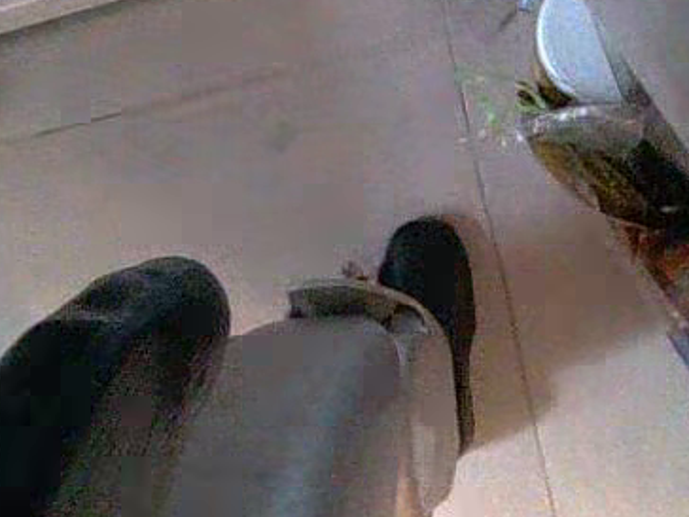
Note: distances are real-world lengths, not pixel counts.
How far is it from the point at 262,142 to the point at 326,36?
103 mm

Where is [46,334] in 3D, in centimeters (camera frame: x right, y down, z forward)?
(-2.9, 0.7, 7.9)

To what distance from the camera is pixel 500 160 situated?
0.615 metres

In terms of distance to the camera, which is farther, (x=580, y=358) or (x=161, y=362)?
(x=580, y=358)

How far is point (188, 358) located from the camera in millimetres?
95

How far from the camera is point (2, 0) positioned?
59.7 centimetres

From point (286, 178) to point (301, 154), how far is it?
2.4 centimetres

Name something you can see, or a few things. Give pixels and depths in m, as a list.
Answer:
- floor (197, 194): 0.663 m

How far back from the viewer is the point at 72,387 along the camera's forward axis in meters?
0.072

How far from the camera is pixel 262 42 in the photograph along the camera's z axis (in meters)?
0.628

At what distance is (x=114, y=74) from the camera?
650 mm

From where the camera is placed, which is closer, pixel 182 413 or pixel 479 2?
pixel 182 413

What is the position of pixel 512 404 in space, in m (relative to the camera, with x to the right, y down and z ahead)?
(0.143, 0.124, 0.651)

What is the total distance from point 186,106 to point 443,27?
22.3 centimetres

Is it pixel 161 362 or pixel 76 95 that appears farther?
pixel 76 95

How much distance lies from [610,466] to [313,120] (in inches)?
15.22

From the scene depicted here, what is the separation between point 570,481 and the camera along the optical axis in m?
0.656

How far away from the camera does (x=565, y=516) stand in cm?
66.2
